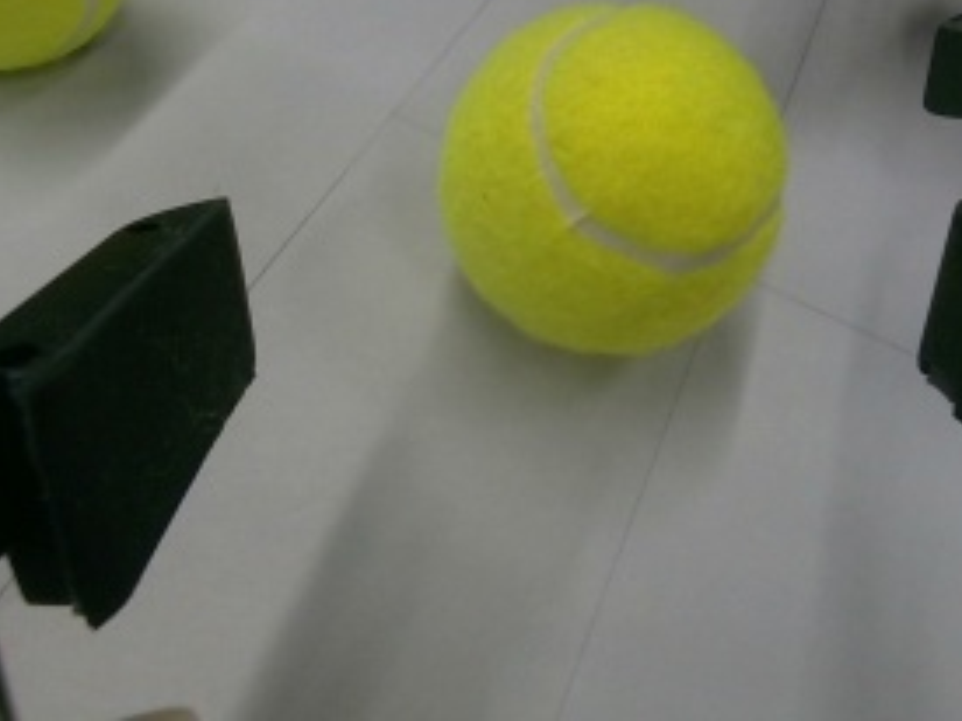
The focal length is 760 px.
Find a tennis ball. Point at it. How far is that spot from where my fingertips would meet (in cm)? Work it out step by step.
Where the fingertips would meet: at (572, 268), depth ≈ 10.8 cm
Tennis ball: at (613, 155), depth ≈ 11.9 cm
Ahead = object depth − fingertip depth = 11.9 − 10.8 = 1.1 cm
Right of the fingertips ≈ 0.7 cm
Down from the fingertips ≈ -1.8 cm
Total distance = √(ahead² + right² + down²) = √(1.1² + 0.7² + (-1.8)²) = 2.2 cm
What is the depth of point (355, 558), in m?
0.136
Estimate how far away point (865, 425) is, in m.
0.171
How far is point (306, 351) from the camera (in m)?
0.156
